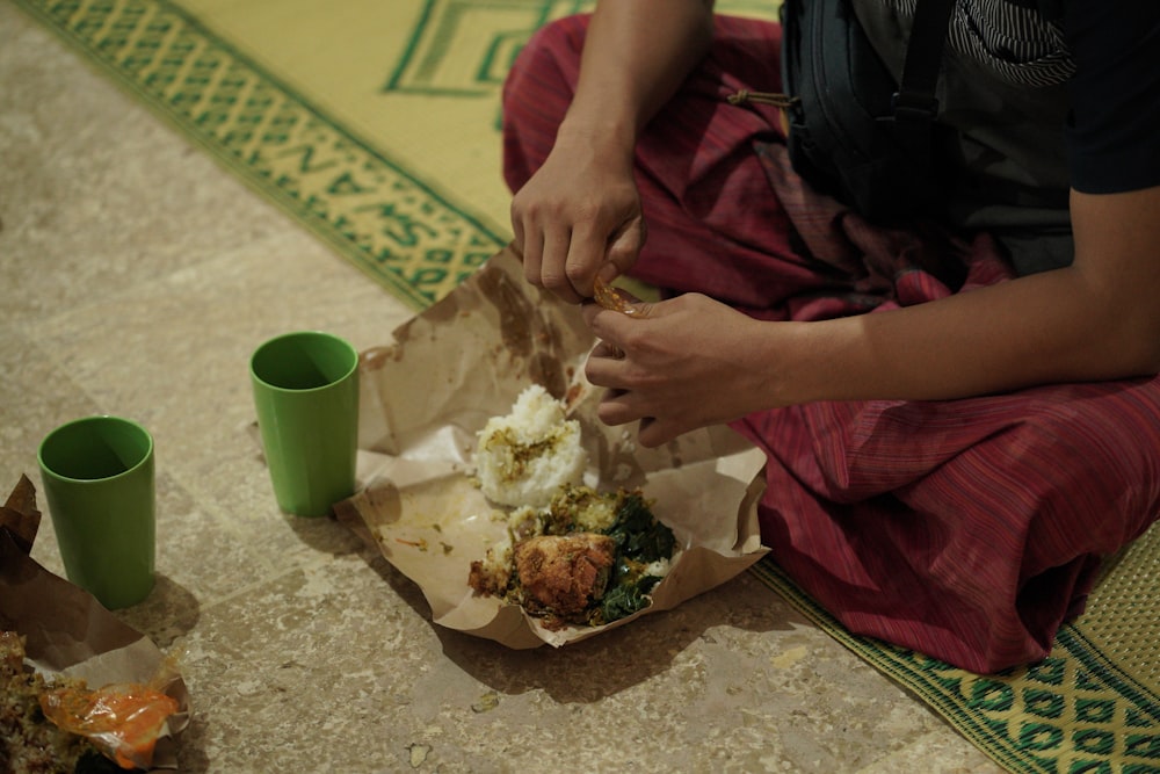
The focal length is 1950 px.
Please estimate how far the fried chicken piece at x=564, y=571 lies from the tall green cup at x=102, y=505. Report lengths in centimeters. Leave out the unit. 27.0
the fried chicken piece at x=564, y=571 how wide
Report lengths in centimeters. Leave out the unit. 5.9
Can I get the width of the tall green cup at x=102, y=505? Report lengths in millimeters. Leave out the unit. 61
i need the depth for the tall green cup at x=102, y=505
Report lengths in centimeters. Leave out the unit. 112.6
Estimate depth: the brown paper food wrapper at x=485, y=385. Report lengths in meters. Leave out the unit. 1.313
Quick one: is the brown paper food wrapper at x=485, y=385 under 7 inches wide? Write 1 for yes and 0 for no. 0
